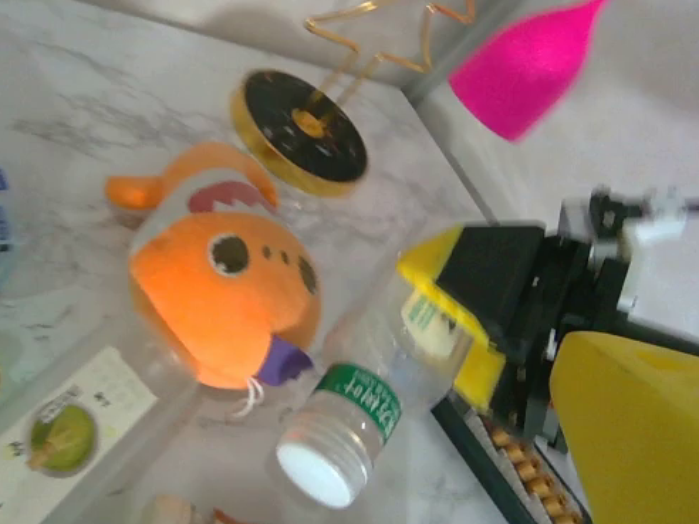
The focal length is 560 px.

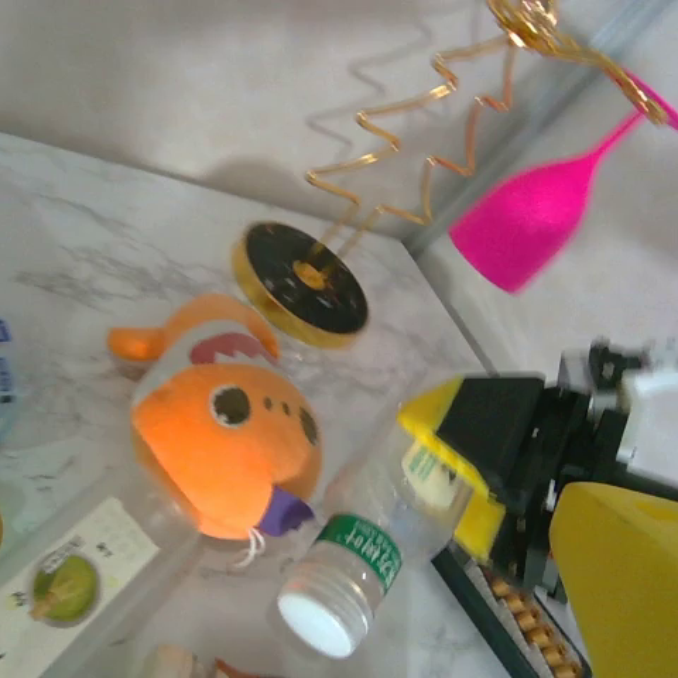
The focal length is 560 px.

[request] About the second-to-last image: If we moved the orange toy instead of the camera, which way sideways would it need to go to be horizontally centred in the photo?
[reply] right
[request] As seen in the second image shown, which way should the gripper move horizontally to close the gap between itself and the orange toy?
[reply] left
